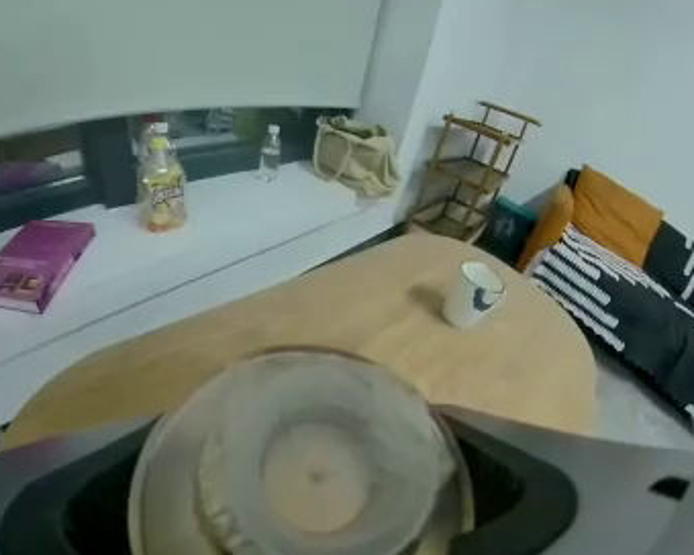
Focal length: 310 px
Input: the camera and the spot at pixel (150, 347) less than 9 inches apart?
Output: no
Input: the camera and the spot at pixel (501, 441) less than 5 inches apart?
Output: yes
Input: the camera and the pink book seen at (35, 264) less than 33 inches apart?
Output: yes
